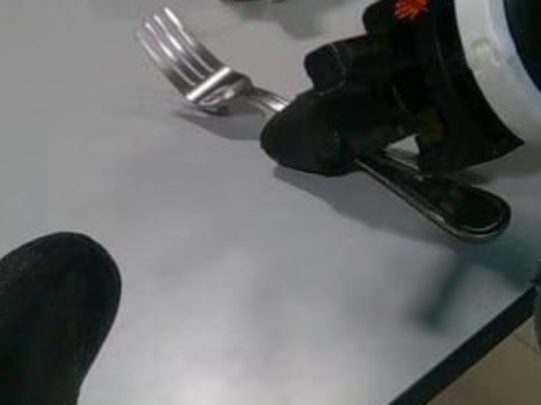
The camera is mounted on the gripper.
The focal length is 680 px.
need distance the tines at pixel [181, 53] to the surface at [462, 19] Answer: around 0.168 meters
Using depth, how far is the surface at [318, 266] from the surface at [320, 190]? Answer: around 0.037 meters
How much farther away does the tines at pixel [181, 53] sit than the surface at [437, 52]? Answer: around 0.126 meters
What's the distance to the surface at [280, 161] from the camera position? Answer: around 0.273 meters
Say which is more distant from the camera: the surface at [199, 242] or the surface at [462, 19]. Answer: the surface at [199, 242]
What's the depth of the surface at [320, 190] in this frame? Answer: around 0.265 meters
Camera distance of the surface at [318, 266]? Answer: around 0.240 meters
